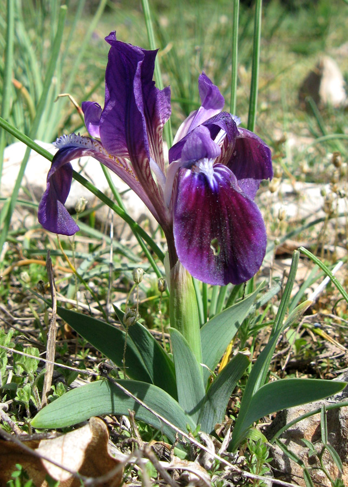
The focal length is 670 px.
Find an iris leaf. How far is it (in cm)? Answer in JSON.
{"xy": [112, 404], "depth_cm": 20.5}
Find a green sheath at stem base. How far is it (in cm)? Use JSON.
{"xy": [184, 308], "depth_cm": 21.2}
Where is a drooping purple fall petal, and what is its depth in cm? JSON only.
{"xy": [64, 178], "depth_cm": 21.7}
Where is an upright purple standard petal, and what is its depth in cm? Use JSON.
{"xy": [136, 115], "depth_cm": 20.2}
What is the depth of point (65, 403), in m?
0.199
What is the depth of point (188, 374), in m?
0.209
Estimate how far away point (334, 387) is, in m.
0.190
